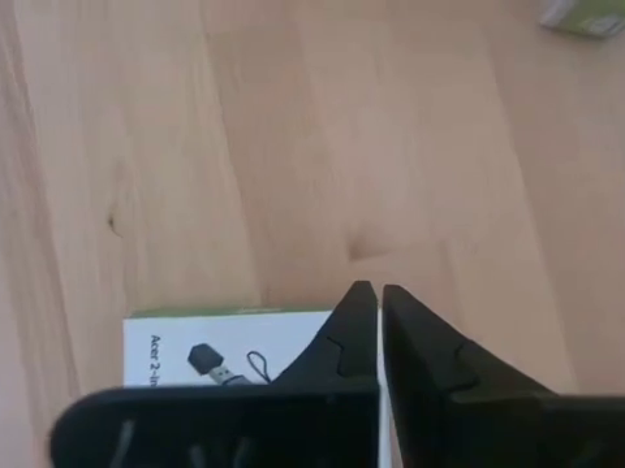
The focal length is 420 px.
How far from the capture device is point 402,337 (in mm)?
75

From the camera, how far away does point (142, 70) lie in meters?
0.224

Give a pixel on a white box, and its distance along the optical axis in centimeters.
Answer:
(224, 345), 19.4 centimeters

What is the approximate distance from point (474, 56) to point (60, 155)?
0.714ft

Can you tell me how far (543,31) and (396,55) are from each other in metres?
0.079

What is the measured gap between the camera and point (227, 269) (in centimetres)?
21.2

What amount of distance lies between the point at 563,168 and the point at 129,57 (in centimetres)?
23.0

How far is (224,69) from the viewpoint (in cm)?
22.1

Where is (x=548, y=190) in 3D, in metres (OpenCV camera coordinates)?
(0.120, -0.022, 0.204)

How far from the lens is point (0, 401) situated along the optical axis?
0.707 ft

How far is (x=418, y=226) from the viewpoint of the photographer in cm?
20.7

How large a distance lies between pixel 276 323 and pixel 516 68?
6.95 inches

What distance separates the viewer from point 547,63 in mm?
209

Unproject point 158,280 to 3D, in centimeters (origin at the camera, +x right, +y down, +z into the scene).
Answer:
(-7.5, 2.3, 21.4)

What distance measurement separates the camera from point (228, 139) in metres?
0.218

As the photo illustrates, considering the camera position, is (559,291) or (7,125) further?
(7,125)

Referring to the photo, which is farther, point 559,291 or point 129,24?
point 129,24
